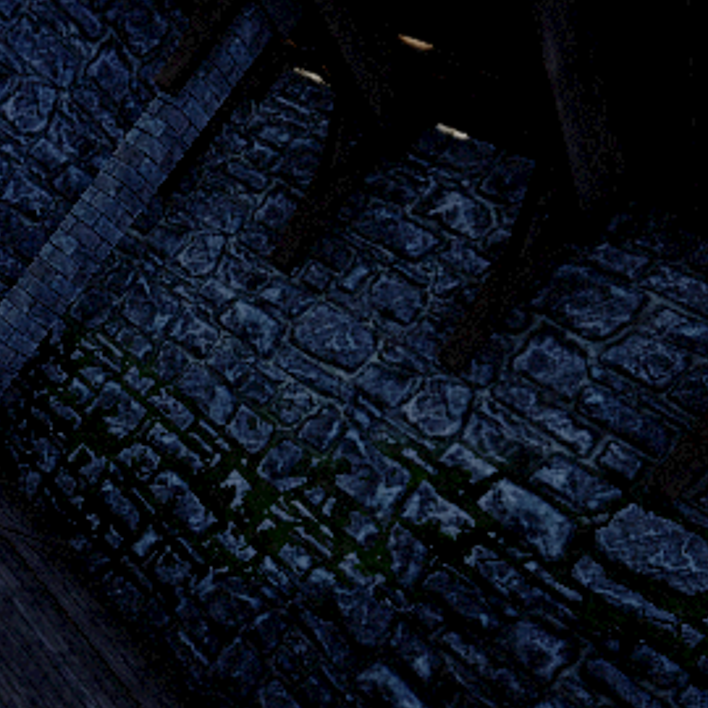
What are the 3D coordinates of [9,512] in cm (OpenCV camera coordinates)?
(-366, 168, 827)

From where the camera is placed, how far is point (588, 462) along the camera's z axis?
7.36 metres

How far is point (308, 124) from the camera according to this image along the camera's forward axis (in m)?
9.98

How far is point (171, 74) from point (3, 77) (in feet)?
9.05

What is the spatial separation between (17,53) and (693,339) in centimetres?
697

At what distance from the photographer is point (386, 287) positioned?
8.72 metres

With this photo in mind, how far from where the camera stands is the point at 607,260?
26.4 ft

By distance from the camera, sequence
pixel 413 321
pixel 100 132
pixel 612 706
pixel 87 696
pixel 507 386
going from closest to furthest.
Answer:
pixel 87 696, pixel 612 706, pixel 507 386, pixel 413 321, pixel 100 132

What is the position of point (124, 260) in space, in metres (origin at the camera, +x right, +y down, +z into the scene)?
(-2.87, -1.15, 10.19)

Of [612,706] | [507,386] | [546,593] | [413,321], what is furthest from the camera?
[413,321]

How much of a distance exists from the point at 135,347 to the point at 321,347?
2.37 m

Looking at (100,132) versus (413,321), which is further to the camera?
(100,132)

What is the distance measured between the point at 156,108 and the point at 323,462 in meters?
3.56

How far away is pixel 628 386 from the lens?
24.7ft

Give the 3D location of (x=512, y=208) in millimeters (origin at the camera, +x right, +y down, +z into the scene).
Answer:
(1396, -1330, 8602)

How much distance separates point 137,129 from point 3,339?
2116mm

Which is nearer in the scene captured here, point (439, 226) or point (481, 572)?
point (481, 572)

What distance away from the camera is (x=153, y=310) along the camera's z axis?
31.8ft

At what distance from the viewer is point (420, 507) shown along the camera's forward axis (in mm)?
7653

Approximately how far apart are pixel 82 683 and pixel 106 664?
62 cm

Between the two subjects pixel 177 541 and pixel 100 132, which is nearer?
pixel 177 541

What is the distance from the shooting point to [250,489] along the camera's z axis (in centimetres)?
830

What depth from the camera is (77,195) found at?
993 cm
